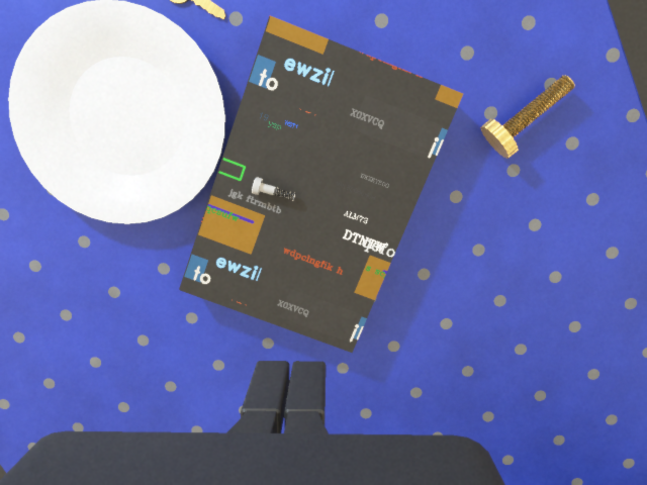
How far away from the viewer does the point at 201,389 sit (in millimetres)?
404

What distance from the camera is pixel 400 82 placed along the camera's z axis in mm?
320

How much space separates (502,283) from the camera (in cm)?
37.9

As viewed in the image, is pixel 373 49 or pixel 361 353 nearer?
pixel 373 49

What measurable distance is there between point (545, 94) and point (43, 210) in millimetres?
370

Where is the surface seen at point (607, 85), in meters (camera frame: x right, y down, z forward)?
(0.198, -0.110, 0.345)

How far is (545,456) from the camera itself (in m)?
0.41

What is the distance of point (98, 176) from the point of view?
0.36m

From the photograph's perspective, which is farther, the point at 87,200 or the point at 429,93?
the point at 87,200

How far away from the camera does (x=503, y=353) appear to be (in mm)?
392

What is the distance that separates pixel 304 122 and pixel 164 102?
0.343 ft

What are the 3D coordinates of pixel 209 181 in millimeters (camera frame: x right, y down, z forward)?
(-84, -45, 366)

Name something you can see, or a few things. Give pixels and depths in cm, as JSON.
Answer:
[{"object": "plate", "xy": [116, 111], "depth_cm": 35.2}, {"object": "bolt", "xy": [270, 190], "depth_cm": 32.9}, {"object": "book", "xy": [339, 177], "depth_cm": 33.5}]

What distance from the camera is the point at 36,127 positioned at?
0.34m

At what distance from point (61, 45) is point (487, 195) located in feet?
1.03

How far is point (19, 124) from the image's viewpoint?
34.0 centimetres

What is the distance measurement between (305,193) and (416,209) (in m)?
0.09

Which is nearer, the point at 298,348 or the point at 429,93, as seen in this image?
the point at 429,93
